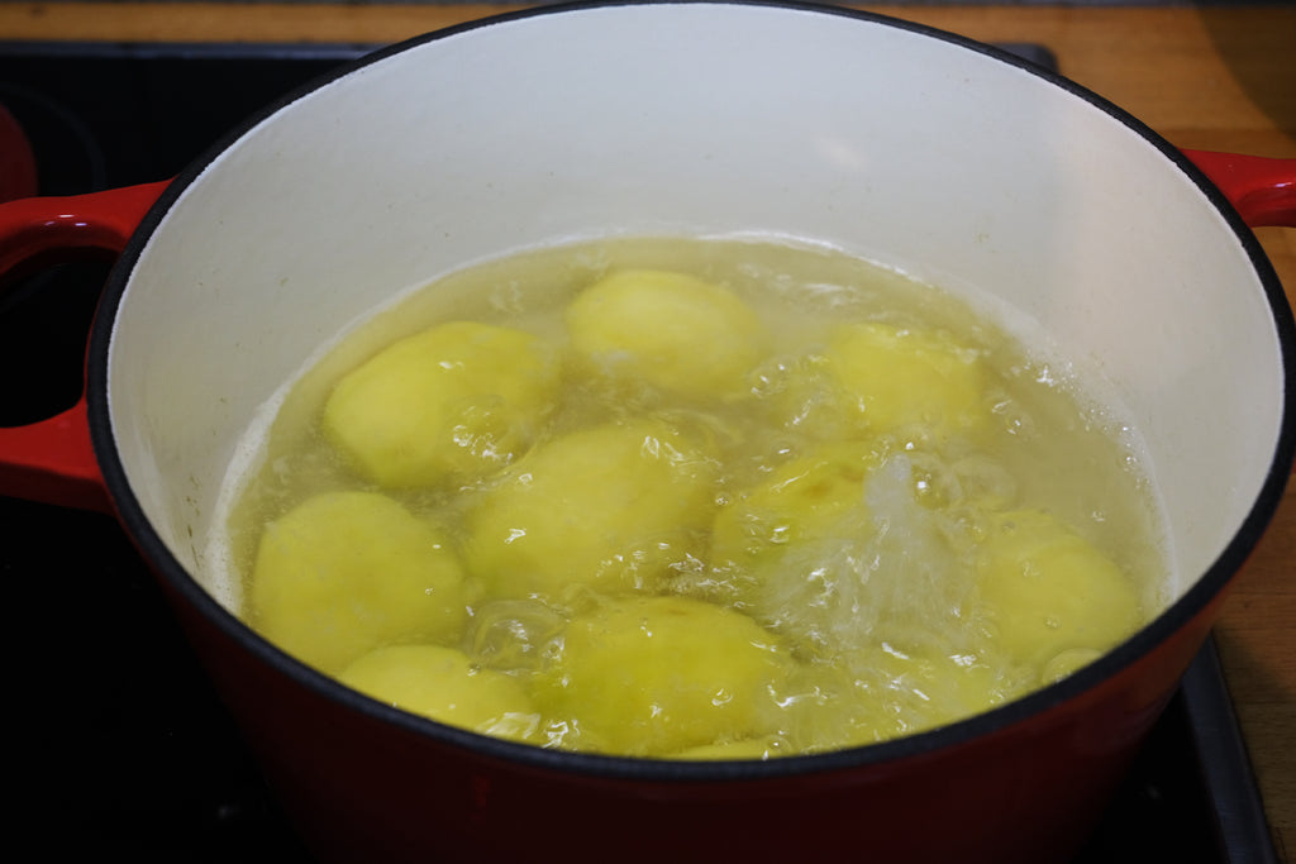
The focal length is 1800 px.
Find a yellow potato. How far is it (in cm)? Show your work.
Position in the image: (592, 514)
Opposite edges: (468, 557), (714, 469)
Size in pixels = sqrt((714 - 468)^2 + (557 - 469)^2) = 261 px
True size: about 6.5 cm
Distance = focal length * true size / size in pixels = 1800 * 6.5 / 261 = 44.8 cm
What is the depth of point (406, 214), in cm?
52.8
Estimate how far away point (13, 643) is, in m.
0.466
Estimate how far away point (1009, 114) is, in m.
0.489
